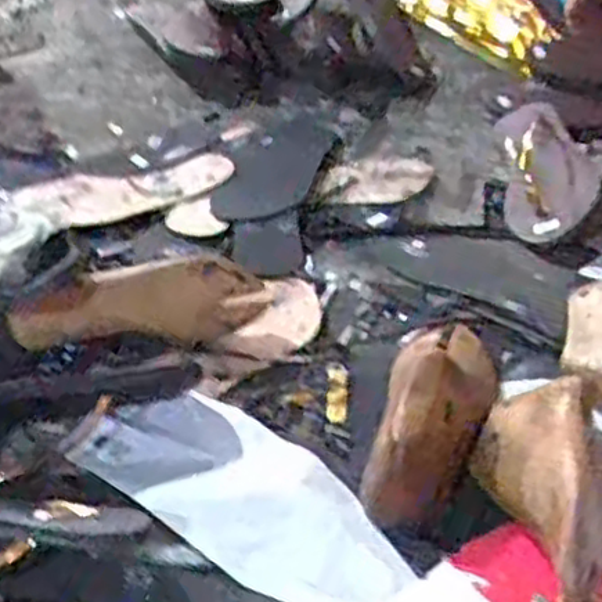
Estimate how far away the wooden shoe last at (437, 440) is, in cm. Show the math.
Edges: (465, 325), (378, 527)
Actual size ~ 17.2 cm
Apparent size = sqrt((465 - 378)**2 + (527 - 325)**2) = 220 px
Focal length ~ 890 px
Distance from the camera = focal length * actual size / apparent size = 890 * 17.2 / 220 = 69.6 cm
